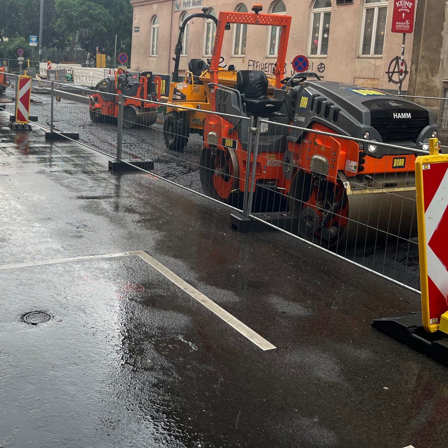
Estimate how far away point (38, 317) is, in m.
4.441
